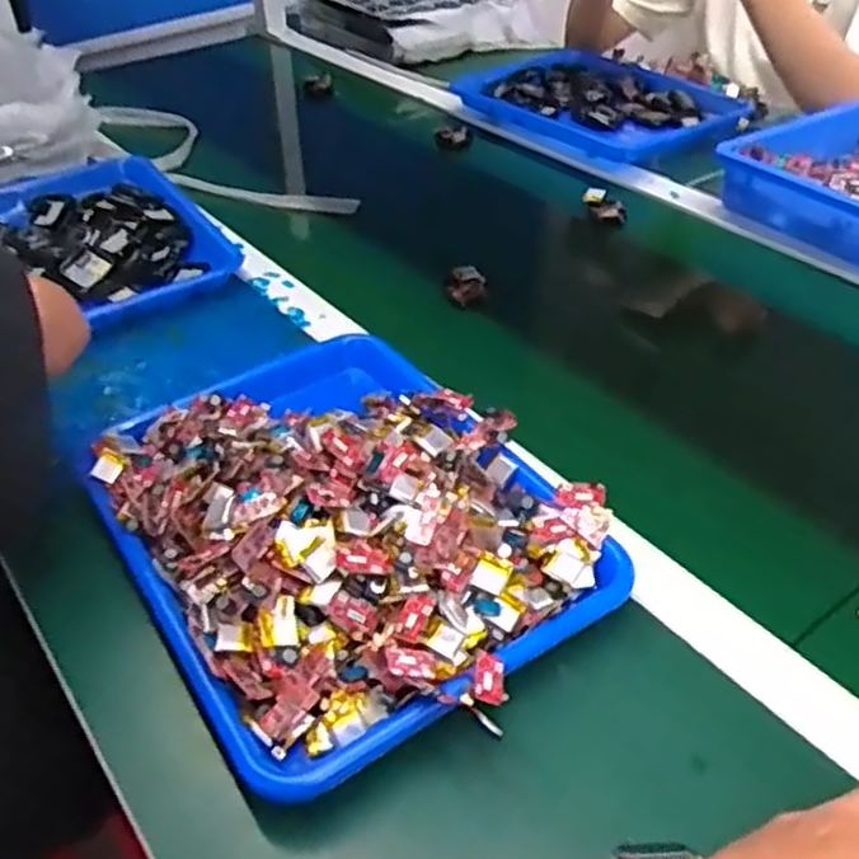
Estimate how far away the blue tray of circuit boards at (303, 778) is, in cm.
56.5
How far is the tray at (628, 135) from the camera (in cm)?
114.5
